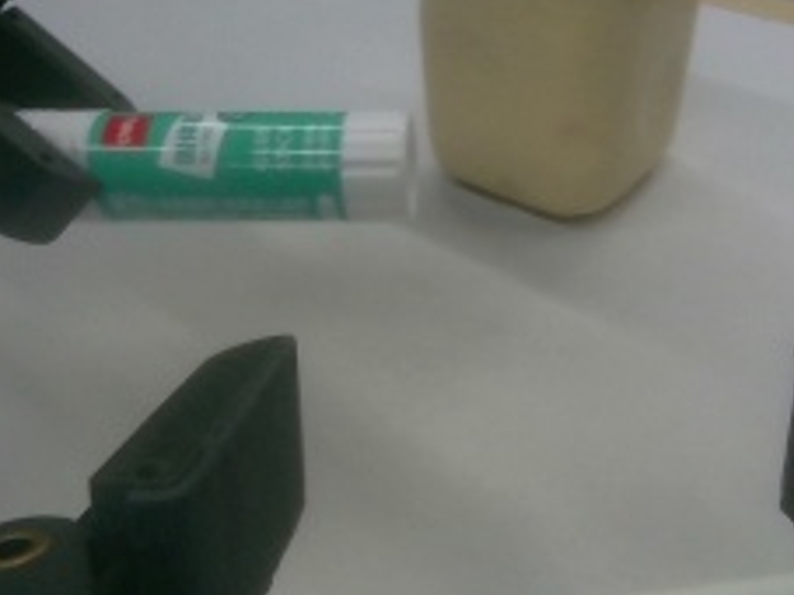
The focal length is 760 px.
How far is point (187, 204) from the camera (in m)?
0.169
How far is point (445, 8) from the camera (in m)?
0.255
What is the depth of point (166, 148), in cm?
16.4
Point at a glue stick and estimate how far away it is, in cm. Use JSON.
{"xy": [260, 166], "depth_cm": 16.5}
